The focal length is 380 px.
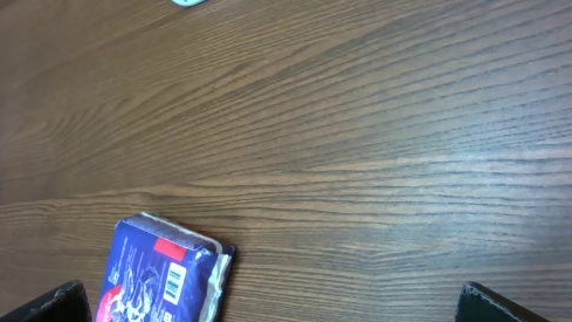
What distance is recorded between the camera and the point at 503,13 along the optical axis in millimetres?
290

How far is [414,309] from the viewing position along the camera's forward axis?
289 mm

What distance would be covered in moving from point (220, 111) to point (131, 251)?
0.167 meters

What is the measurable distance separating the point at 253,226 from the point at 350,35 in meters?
0.199

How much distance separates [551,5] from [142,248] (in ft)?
1.269

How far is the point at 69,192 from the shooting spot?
0.512m

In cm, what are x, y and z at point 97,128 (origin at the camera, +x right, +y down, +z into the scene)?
(-25.5, -4.4, 50.2)

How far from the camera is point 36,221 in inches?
21.31

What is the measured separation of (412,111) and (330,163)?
3.15 inches

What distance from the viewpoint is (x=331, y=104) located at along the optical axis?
0.345 metres

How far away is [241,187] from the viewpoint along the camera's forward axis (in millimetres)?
379

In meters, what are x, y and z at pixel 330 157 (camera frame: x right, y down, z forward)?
(0.039, -0.003, 0.338)

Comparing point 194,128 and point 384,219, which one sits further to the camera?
point 194,128

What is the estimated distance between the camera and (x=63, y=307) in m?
0.082

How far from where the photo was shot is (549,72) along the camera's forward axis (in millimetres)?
271

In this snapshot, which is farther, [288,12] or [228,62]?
[228,62]

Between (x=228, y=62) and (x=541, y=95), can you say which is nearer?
(x=541, y=95)

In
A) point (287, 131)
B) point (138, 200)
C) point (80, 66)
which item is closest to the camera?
point (287, 131)

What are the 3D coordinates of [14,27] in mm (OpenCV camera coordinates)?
(-490, -241, 660)

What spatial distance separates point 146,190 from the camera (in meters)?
0.440

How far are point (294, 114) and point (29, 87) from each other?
49.8 cm

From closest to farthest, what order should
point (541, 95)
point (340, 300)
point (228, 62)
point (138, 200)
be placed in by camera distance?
point (541, 95) → point (340, 300) → point (228, 62) → point (138, 200)

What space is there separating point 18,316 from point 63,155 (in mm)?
533
